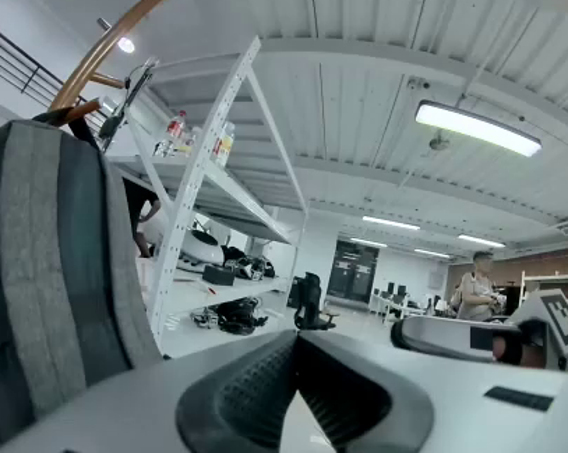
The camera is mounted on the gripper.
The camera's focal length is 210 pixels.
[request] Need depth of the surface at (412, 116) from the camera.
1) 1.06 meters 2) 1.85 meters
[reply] 2
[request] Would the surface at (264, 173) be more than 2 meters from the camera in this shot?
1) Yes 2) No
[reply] 2
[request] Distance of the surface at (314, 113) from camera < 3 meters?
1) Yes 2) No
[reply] 1
